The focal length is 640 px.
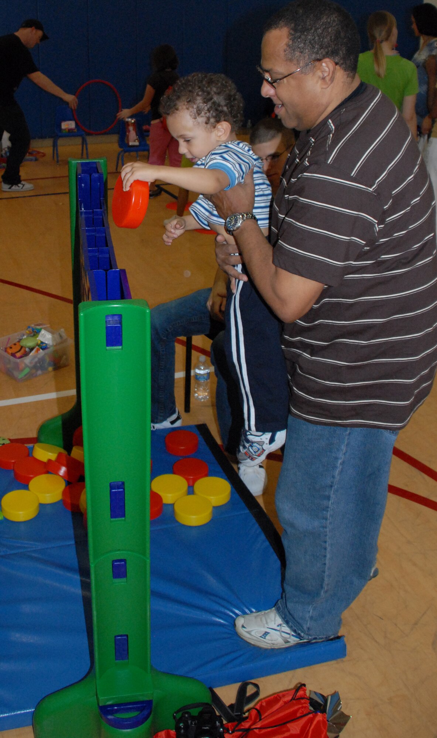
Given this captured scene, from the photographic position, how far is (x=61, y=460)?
2.41 m

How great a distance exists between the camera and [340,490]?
1531 millimetres

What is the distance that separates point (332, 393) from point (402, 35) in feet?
33.6

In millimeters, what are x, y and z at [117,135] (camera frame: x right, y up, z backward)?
(-1383, 3198, -8695)

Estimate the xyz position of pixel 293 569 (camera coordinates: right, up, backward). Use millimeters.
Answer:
(198, -531, -1683)

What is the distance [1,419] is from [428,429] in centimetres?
195

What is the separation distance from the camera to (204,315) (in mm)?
2611

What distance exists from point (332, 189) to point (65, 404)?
6.85 feet

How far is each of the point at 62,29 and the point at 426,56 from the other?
5.06 m

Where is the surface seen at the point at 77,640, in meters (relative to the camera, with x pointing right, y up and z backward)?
(-0.40, -0.76, -1.78)

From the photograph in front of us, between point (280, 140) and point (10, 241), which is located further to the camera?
point (10, 241)

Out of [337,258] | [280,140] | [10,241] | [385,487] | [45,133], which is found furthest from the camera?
[45,133]

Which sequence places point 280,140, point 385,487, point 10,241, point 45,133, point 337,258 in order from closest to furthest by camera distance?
1. point 337,258
2. point 385,487
3. point 280,140
4. point 10,241
5. point 45,133

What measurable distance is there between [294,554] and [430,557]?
2.58 ft

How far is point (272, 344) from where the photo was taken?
6.57 feet

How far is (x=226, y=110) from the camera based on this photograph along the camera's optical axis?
193cm

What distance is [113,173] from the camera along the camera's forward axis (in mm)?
7023

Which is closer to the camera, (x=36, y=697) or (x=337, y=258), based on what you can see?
(x=337, y=258)

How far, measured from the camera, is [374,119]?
1.26 m

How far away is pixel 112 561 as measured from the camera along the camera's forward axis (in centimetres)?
134

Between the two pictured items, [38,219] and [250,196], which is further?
[38,219]

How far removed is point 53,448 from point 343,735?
4.72ft

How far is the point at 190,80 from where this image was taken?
6.34 ft
